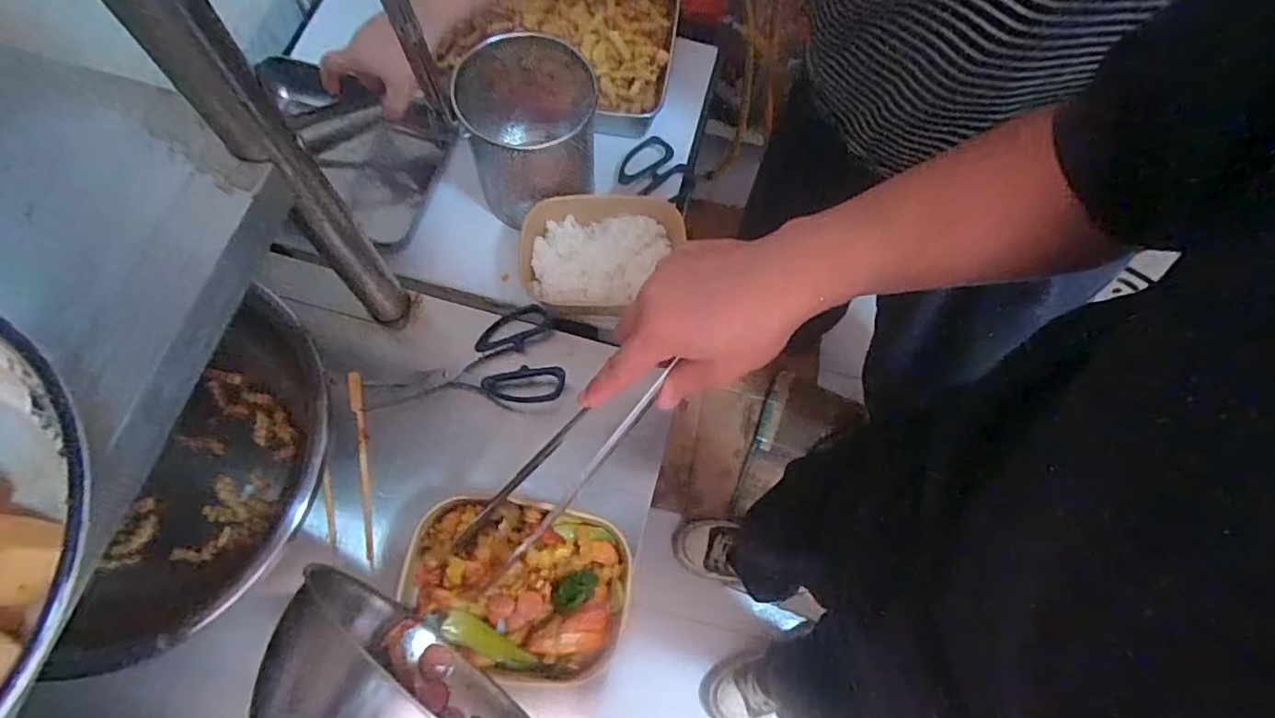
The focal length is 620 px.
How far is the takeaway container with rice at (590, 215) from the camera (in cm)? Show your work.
Endpoints: (518, 240), (685, 239)
Actual size ≈ 17.5 cm
Size in the image = sqrt((685 - 518)^2 + (240 - 239)^2) = 167 px
Distance from the camera = focal length * actual size / size in the image = 620 * 17.5 / 167 = 65.0 cm
